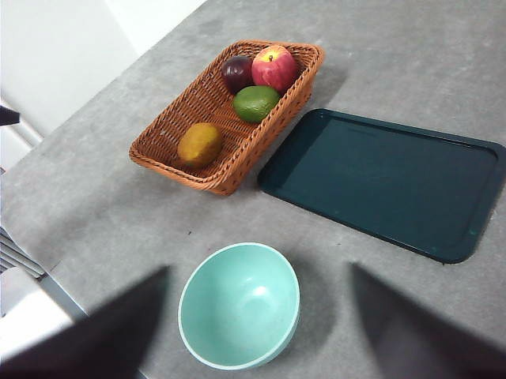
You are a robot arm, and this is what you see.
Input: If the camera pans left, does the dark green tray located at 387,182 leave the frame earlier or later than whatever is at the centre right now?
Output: Earlier
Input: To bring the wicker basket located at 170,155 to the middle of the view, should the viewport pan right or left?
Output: Left
